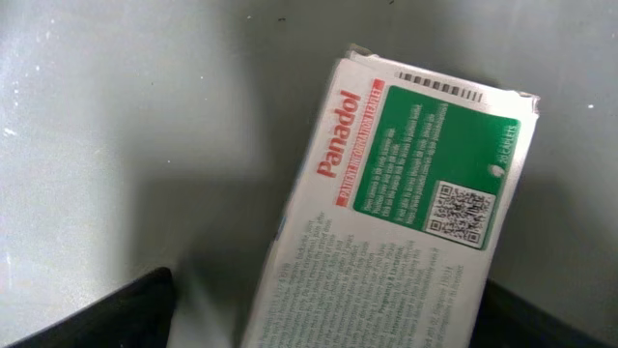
(1) For the fingertips to meet the Panadol box at pixel (386, 222), what sideways, vertical and forward/back shift is required? Reply in plain English.
Solution: Move 1.9 cm right, 2.9 cm up and 0.8 cm back.
(2) which way to nudge the arm for the barcode strip at pixel (439, 88), left or right
Reply in plain English.
Solution: Right, as far as I can tell.
(3) Based on the wrist camera, what up or down move of the end effector aligns it with the barcode strip at pixel (439, 88)? Reply in plain English.
Solution: Estimate: 5.7 cm up.
(4) From the tips of the fingers, how far forward along the approach axis is the barcode strip at pixel (439, 88)? Reply in plain English.
Solution: About 0.8 cm, forward only.
